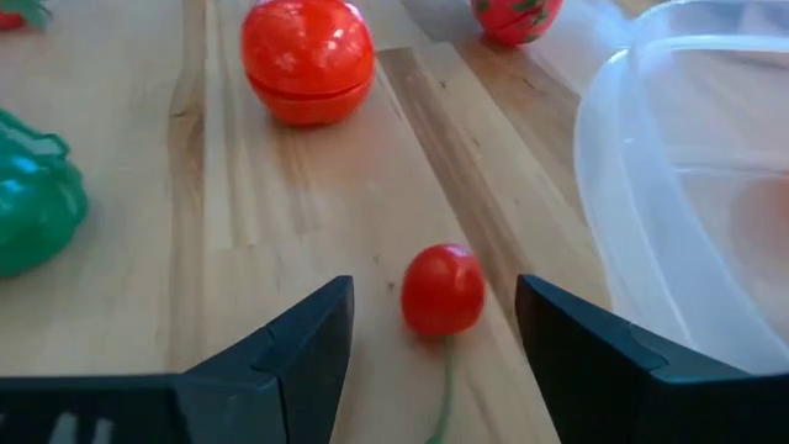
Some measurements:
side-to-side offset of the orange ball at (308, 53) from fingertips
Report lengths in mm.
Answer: Best guess: 47 mm left.
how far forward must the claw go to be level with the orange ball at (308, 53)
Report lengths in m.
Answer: Looks like 0.071 m.
